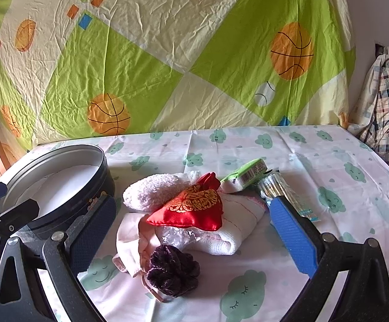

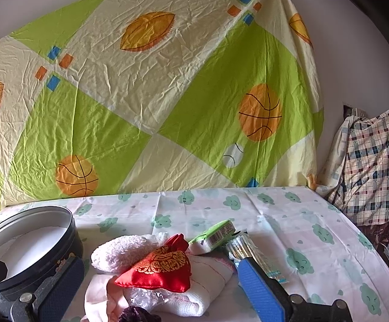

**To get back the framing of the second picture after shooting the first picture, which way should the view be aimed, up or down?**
up

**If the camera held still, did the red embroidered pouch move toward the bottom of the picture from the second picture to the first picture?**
no

